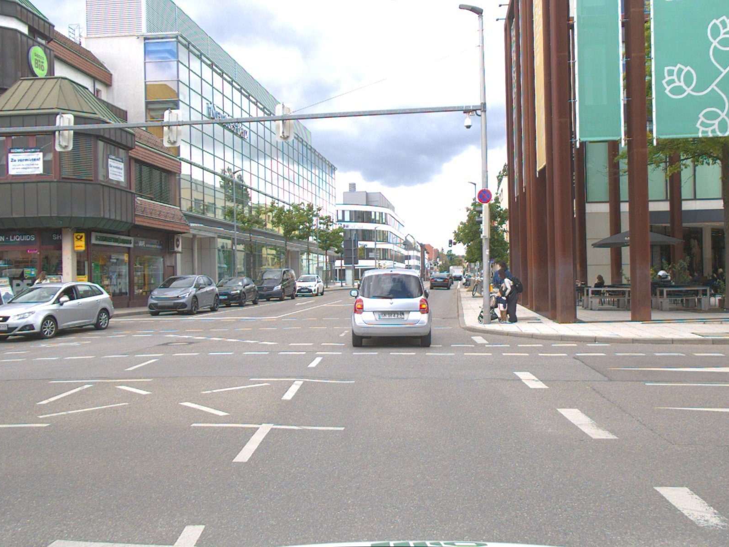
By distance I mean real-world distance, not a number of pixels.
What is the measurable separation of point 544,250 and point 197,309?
1378cm

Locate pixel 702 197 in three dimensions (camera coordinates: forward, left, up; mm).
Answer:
(35496, -16598, 3577)

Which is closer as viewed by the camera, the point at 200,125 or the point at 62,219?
the point at 200,125

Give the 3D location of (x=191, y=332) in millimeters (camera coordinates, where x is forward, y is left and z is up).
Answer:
(20375, 4739, -1544)

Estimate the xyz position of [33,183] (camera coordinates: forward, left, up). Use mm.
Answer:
(29237, 12922, 3355)

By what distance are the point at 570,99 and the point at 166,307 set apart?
17.5 meters

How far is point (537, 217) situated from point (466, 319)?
16.4 feet

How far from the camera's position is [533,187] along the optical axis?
25.4 metres

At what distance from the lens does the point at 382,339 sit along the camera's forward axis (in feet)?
49.6

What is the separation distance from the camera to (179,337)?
18.9 meters

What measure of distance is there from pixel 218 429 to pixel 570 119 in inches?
592

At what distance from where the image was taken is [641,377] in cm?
1054

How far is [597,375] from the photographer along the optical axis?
10.8 meters

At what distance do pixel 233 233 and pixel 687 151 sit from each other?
1464 inches

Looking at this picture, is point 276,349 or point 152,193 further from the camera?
point 152,193

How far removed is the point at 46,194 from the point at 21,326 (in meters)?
10.9

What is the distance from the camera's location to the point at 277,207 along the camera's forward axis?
61625mm

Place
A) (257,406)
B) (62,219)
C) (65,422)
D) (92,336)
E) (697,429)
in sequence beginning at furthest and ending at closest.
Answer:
1. (62,219)
2. (92,336)
3. (257,406)
4. (65,422)
5. (697,429)

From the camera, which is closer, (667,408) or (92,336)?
(667,408)

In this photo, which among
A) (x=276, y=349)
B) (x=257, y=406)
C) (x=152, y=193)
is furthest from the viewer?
(x=152, y=193)

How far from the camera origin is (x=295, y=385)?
9950 millimetres

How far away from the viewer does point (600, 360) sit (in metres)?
12.4

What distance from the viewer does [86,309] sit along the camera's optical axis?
70.9 feet
